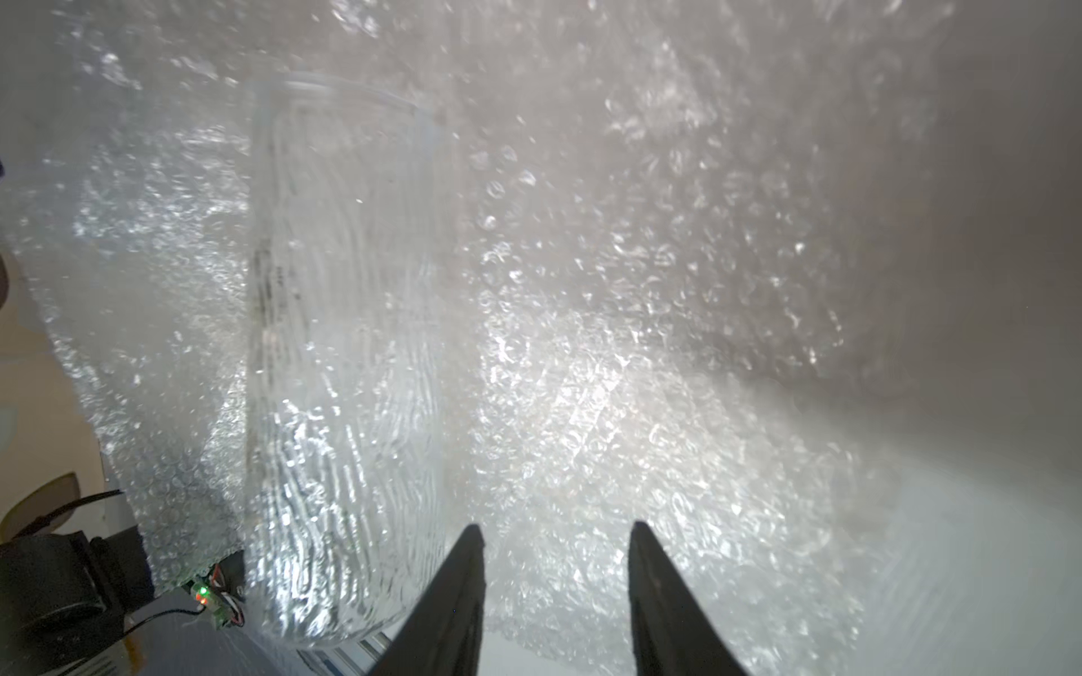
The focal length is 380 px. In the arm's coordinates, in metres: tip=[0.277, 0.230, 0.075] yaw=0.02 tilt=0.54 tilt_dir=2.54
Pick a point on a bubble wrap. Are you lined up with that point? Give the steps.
Bubble wrap: at (685, 163)
Where the gripper would land: (621, 441)
Error right in the picture ≈ 0.020 m
Error up in the picture ≈ 0.098 m
Picture right, in the arm's axes = (cos(yaw), sin(yaw)) = (cos(0.02), sin(0.02)) = (1.000, 0.020)
Picture up, in the arm's axes = (-sin(yaw), cos(yaw)) = (-0.020, 1.000)
Move = error right × picture right + error up × picture up = 0.020 × (1.000, 0.020) + 0.098 × (-0.020, 1.000) = (0.018, 0.098) m
New position = tip + move = (0.277, 0.230) + (0.018, 0.098) = (0.295, 0.328) m
Length of the move = √(0.018² + 0.098²) = 0.100 m
Lined up (within 0.02 m)? 0.100 ≥ 0.02, so no
